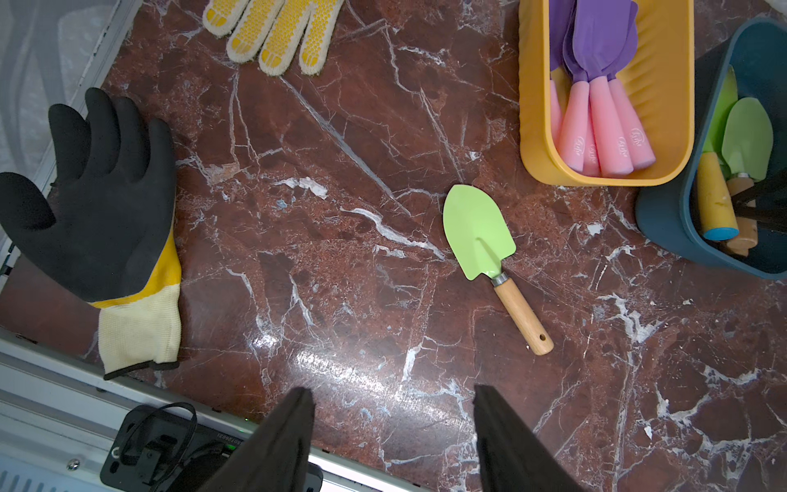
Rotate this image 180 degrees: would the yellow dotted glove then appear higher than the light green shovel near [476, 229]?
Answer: No
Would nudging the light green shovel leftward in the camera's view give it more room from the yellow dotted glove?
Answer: No
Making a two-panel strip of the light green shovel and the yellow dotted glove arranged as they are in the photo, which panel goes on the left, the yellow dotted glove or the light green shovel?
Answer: The yellow dotted glove
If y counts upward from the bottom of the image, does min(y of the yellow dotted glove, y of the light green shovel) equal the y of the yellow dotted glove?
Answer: No
